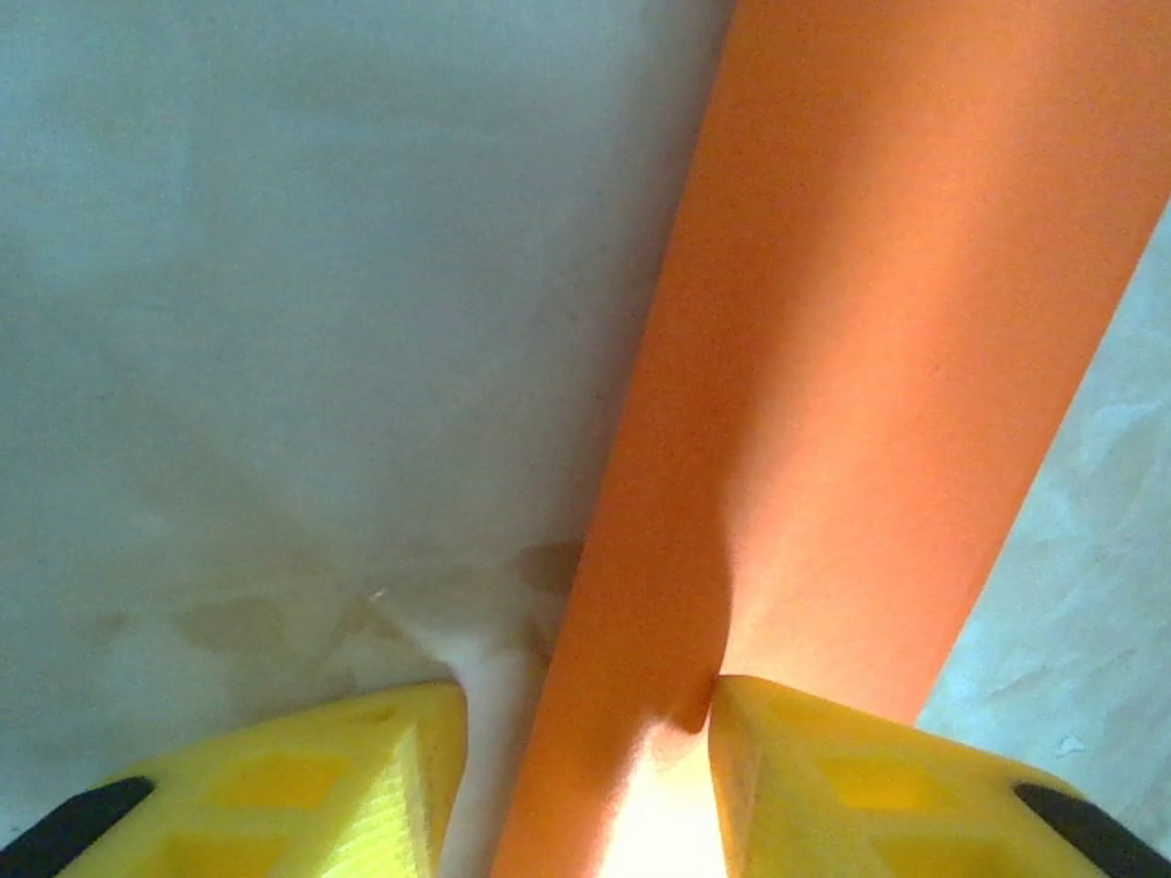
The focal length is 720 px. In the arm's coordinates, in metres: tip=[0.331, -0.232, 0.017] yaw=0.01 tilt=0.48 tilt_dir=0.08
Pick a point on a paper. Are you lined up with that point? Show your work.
Paper: pixel (860, 366)
Going straight down, the gripper lands at: (579, 707)
Offset right in the image: about 0.039 m
Offset up in the image: about 0.042 m
Image right, in the arm's axes = (cos(yaw), sin(yaw)) = (cos(0.01), sin(0.01)) = (1.000, 0.010)
Image up, in the arm's axes = (-sin(yaw), cos(yaw)) = (-0.010, 1.000)
Move = offset right * image right + offset up * image up = 0.039 * (1.000, 0.010) + 0.042 * (-0.010, 1.000) = (0.039, 0.042) m
Target = tip + move = (0.331, -0.232) + (0.039, 0.042) = (0.370, -0.190) m
Distance to move = sqrt(0.039^2 + 0.042^2) = 0.057 m
Lined up (within 0.02 m)? 0.057 >= 0.02, so no
